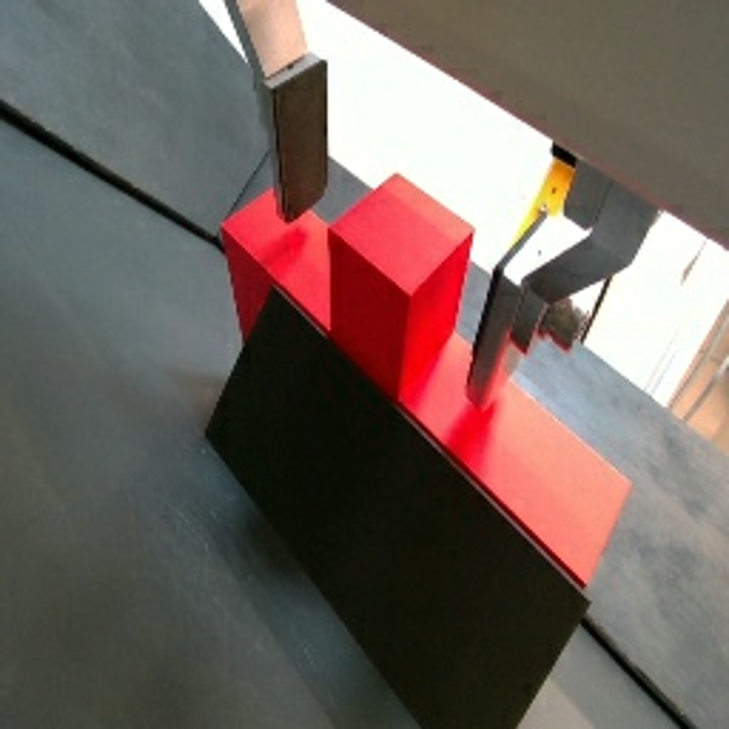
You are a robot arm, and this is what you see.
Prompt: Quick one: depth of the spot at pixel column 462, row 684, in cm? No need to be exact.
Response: 12 centimeters.

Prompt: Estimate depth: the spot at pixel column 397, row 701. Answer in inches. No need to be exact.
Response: 5 inches.

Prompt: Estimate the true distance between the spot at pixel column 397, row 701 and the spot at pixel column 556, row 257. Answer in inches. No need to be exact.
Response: 4 inches.

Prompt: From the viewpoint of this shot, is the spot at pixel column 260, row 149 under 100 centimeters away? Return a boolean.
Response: True

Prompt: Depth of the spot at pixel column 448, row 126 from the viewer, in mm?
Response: 575 millimeters.

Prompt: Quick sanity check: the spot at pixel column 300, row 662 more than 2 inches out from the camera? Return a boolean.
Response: True

